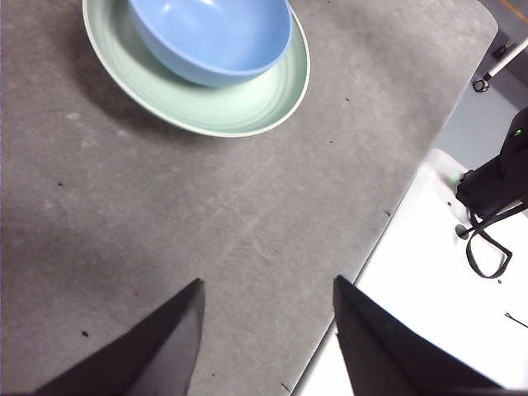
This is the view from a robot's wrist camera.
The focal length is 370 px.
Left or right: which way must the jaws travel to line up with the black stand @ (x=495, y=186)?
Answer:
right
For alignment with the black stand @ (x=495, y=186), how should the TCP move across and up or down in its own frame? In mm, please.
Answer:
right by 259 mm, down by 68 mm
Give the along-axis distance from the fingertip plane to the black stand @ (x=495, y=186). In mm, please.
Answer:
roughly 308 mm
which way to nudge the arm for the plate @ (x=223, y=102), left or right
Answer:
left
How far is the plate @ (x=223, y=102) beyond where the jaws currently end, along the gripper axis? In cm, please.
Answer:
roughly 30.9 cm
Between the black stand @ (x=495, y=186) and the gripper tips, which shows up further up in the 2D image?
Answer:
the black stand @ (x=495, y=186)
